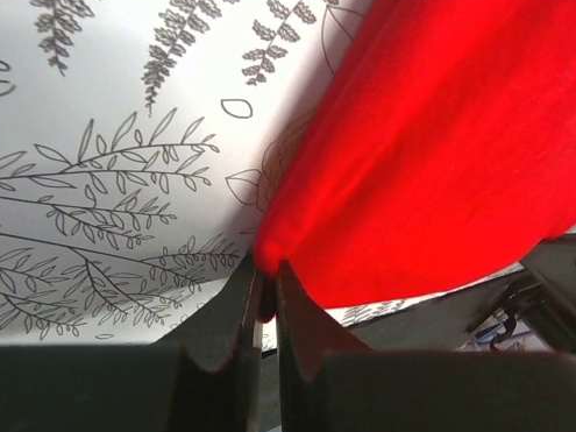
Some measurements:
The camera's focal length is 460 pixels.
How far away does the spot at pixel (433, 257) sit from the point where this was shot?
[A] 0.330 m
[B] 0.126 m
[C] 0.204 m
C
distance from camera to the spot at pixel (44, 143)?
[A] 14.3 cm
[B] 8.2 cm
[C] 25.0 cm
B
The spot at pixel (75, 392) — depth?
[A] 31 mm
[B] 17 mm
A
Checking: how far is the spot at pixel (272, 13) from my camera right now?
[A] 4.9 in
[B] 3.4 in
B
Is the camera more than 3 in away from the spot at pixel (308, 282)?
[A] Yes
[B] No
A
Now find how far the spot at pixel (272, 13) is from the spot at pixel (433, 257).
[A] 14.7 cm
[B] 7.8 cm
A
